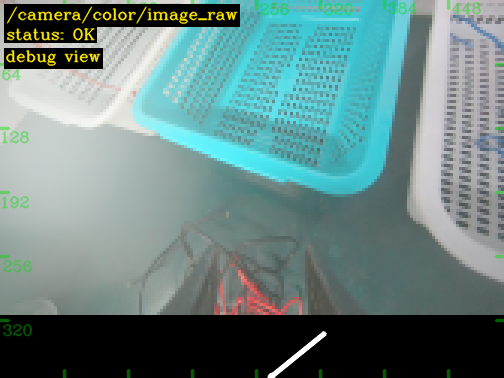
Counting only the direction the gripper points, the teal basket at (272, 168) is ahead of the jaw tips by 6 centimeters.
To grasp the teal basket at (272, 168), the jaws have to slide right.
